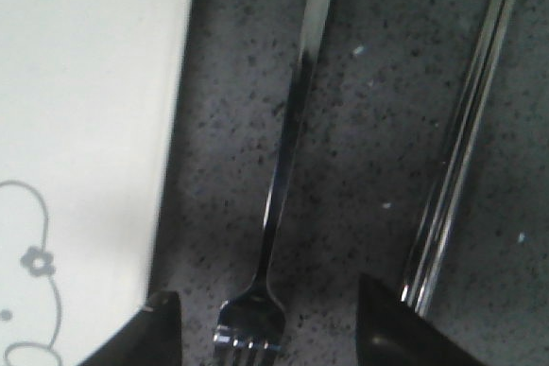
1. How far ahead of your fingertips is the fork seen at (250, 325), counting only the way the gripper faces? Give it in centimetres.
About 5 cm along the axis.
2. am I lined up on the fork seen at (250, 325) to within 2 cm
No.
